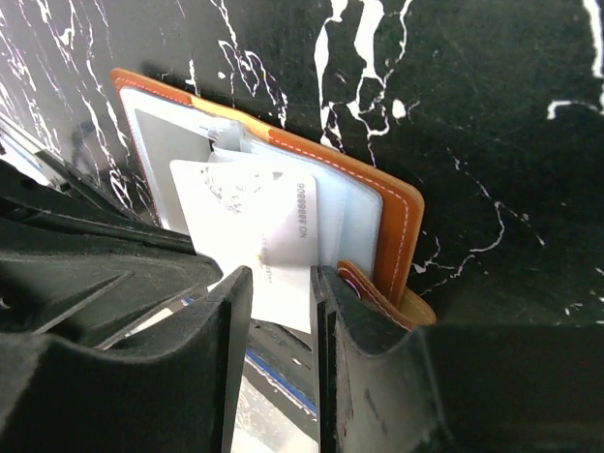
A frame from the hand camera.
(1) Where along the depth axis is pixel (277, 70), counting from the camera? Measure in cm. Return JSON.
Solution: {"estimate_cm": 11.9}
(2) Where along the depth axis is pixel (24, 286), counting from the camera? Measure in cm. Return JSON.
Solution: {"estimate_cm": 14.8}
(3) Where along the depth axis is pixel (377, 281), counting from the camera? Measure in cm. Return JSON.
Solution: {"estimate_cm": 12.9}
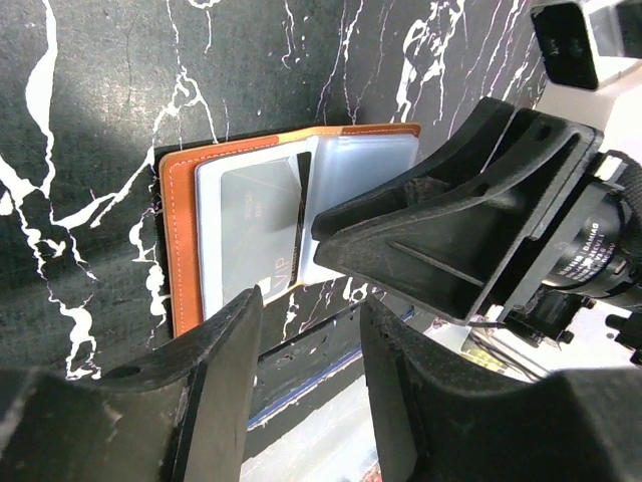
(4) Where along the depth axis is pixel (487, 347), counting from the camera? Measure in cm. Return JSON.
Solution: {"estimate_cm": 82.2}
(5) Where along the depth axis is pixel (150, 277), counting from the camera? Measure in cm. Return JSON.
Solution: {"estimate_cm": 17.3}
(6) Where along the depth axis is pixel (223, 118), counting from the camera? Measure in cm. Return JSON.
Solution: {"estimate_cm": 16.1}
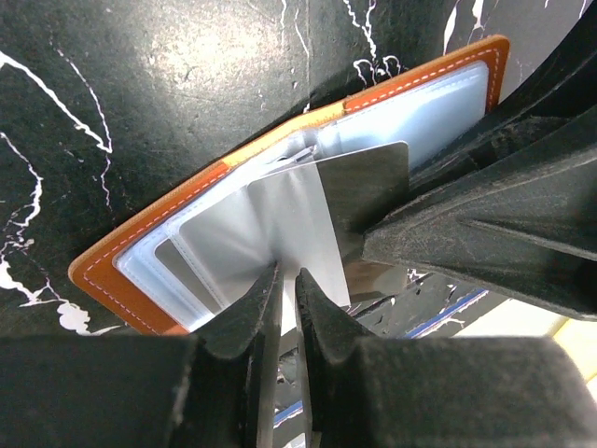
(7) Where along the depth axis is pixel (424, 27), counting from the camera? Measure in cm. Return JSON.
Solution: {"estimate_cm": 13.0}
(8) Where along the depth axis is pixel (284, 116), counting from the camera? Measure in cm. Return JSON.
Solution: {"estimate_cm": 12.0}
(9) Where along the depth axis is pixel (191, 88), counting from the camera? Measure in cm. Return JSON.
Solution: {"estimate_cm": 10.0}
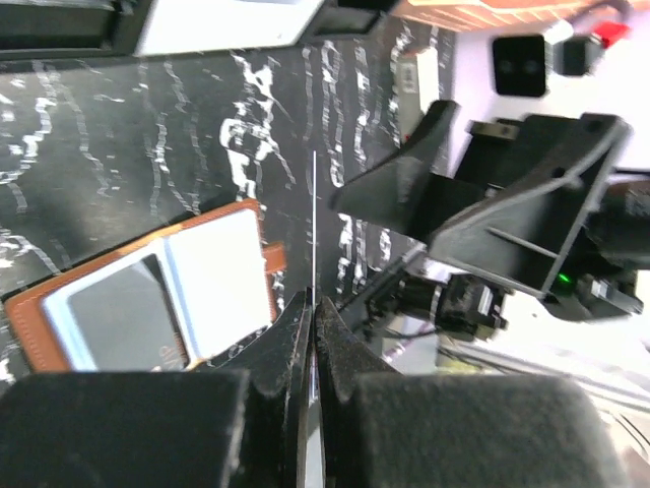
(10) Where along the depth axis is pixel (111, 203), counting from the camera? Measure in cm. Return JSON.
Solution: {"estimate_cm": 21.5}
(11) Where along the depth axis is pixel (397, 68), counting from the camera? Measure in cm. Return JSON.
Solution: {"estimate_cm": 47.3}
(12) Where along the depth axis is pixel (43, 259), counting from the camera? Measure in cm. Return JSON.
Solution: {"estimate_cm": 19.1}
